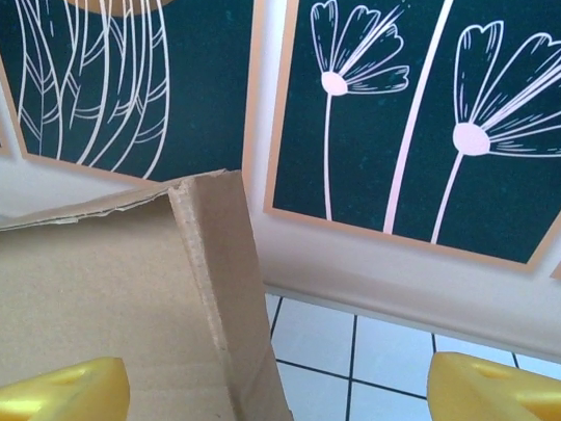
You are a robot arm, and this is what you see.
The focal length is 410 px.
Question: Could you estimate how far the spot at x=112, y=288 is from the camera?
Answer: 18.1 cm.

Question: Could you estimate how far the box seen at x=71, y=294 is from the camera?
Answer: 18.9 cm.

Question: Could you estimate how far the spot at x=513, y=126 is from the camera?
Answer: 40.6 cm.

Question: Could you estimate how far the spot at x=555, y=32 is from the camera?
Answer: 35.8 cm.

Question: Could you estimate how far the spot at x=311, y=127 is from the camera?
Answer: 45.0 cm.

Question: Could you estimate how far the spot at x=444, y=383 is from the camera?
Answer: 8.5 cm.

